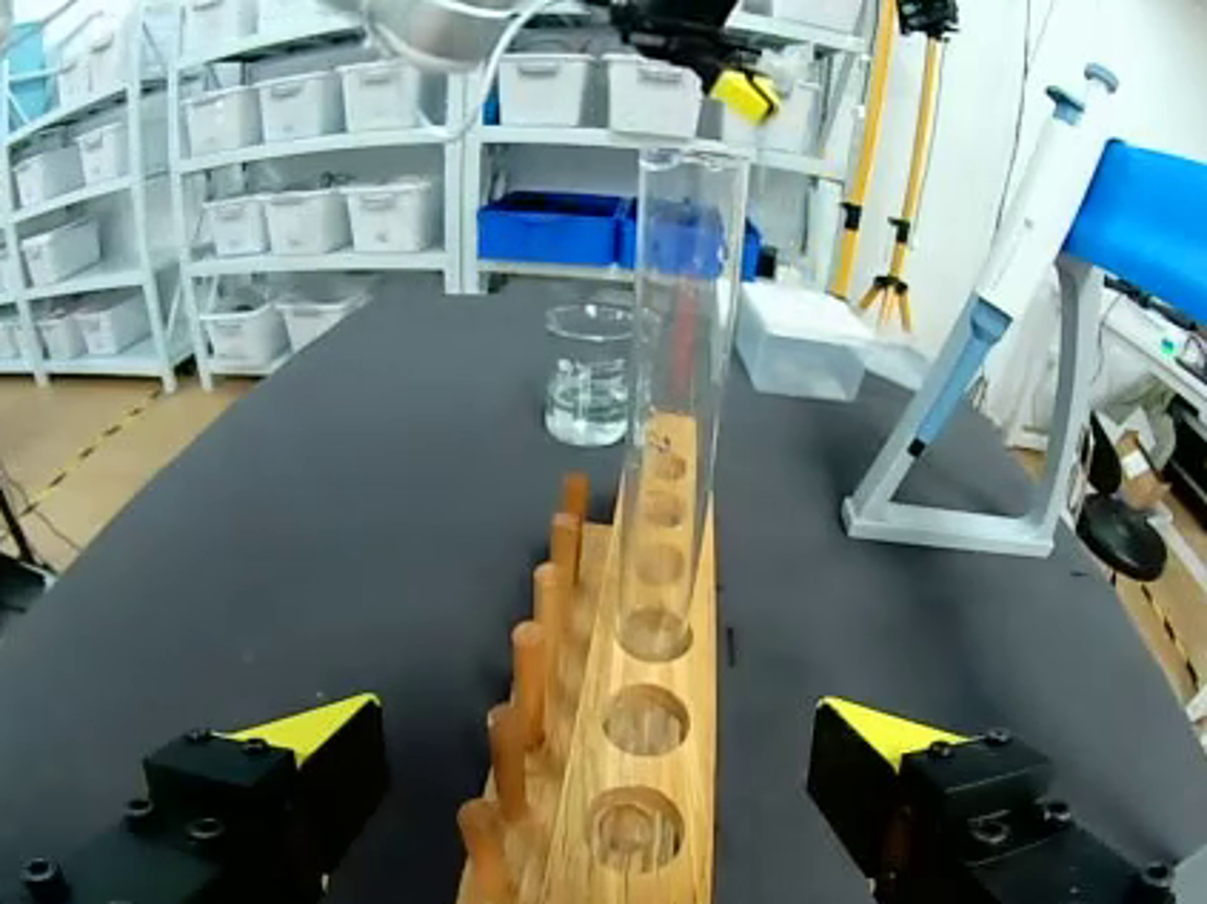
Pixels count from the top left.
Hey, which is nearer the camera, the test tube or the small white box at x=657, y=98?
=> The test tube
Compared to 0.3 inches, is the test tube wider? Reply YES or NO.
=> YES
